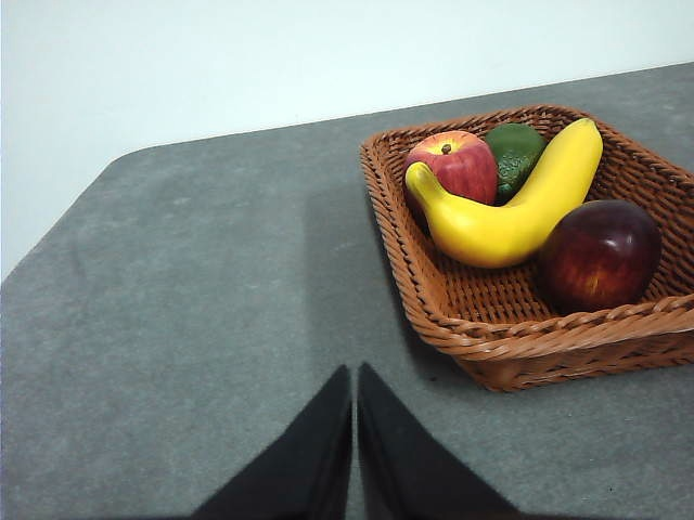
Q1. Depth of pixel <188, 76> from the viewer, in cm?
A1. about 64.6 cm

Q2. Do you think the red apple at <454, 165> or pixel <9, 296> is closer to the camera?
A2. the red apple at <454, 165>

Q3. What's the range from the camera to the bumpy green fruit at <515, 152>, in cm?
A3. about 38.1 cm

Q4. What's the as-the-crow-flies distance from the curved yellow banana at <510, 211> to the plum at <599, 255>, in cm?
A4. about 6.7 cm

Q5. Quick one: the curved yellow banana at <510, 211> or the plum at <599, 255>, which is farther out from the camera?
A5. the curved yellow banana

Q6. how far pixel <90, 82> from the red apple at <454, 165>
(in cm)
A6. about 53.1 cm

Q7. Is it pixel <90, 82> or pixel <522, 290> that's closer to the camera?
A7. pixel <522, 290>

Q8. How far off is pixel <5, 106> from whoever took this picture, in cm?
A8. about 63.5 cm

